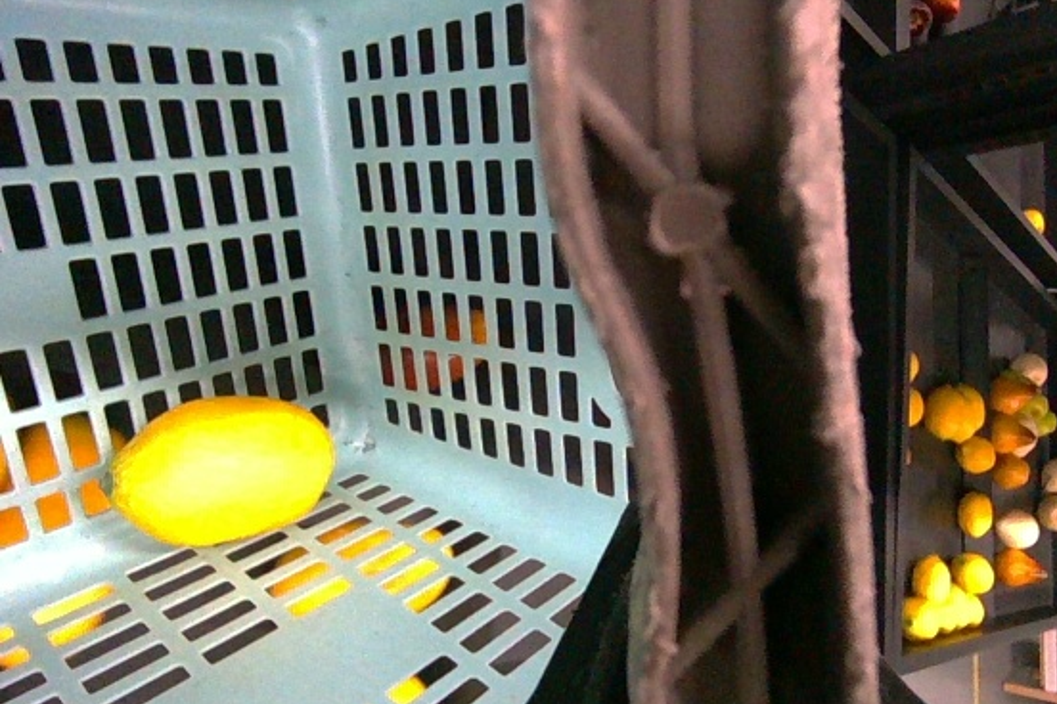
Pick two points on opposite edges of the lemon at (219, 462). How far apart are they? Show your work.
True size ≈ 5.5 cm
Edges: (204, 399), (239, 540)
Apparent size = sqrt((239 - 204)^2 + (540 - 399)^2) = 145 px
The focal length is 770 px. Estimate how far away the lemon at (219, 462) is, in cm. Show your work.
Depth = focal length * true size / apparent size = 770 * 5.5 / 145 = 29.2 cm
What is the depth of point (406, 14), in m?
0.279
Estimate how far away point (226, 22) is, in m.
0.289
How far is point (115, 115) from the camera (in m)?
0.267
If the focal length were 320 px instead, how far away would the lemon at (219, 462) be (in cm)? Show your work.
Depth = focal length * true size / apparent size = 320 * 5.5 / 145 = 12.1 cm
